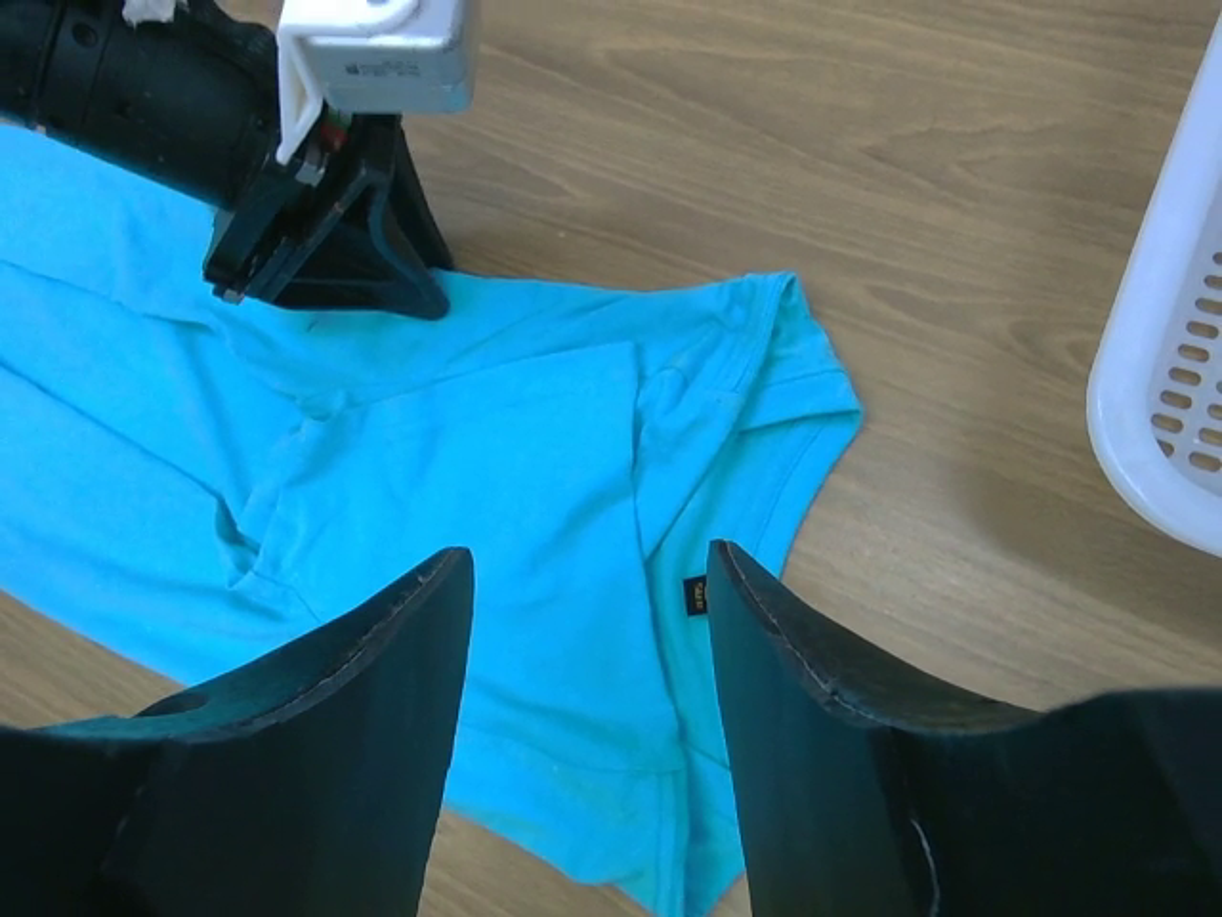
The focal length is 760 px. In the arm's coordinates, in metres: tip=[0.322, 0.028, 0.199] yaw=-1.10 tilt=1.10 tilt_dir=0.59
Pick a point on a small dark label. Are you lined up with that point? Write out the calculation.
Small dark label: pixel (690, 593)
Going straight down, the gripper lands at: (699, 594)
Error right in the picture: about -0.004 m
Error up in the picture: about 0.001 m
Picture right, in the arm's axes = (cos(yaw), sin(yaw)) = (cos(-1.10), sin(-1.10)) = (0.454, -0.891)
Picture up, in the arm's axes = (-sin(yaw), cos(yaw)) = (0.891, 0.454)
Move = error right * picture right + error up * picture up = -0.004 * (0.454, -0.891) + 0.001 * (0.891, 0.454) = (-0.001, 0.004) m
Goal = tip + move = (0.322, 0.028) + (-0.001, 0.004) = (0.321, 0.032) m
Distance to move = sqrt((-0.001)^2 + 0.004^2) = 0.004 m
Lined up (within 0.02 m)? 0.004 < 0.02, so yes
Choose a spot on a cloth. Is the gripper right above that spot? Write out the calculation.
Cloth: pixel (222, 472)
Going straight down, the gripper lands at: (699, 594)
Error right in the picture: about -0.237 m
Error up in the picture: about 0.064 m
Picture right, in the arm's axes = (cos(yaw), sin(yaw)) = (cos(-1.10), sin(-1.10)) = (0.454, -0.891)
Picture up, in the arm's axes = (-sin(yaw), cos(yaw)) = (0.891, 0.454)
Move = error right * picture right + error up * picture up = -0.237 * (0.454, -0.891) + 0.064 * (0.891, 0.454) = (-0.051, 0.240) m
Goal = tip + move = (0.322, 0.028) + (-0.051, 0.240) = (0.271, 0.268) m
Distance to move = sqrt((-0.051)^2 + 0.240^2) = 0.245 m
Lined up (within 0.02 m)? 0.245 >= 0.02, so no
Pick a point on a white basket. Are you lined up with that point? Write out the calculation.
White basket: pixel (1156, 377)
Going straight down, the gripper lands at: (699, 594)
Error right in the picture: about 0.135 m
Error up in the picture: about 0.050 m
Picture right, in the arm's axes = (cos(yaw), sin(yaw)) = (cos(-1.10), sin(-1.10)) = (0.454, -0.891)
Picture up, in the arm's axes = (-sin(yaw), cos(yaw)) = (0.891, 0.454)
Move = error right * picture right + error up * picture up = 0.135 * (0.454, -0.891) + 0.050 * (0.891, 0.454) = (0.106, -0.098) m
Goal = tip + move = (0.322, 0.028) + (0.106, -0.098) = (0.428, -0.070) m
Distance to move = sqrt(0.106^2 + (-0.098)^2) = 0.144 m
Lined up (within 0.02 m)? 0.144 >= 0.02, so no
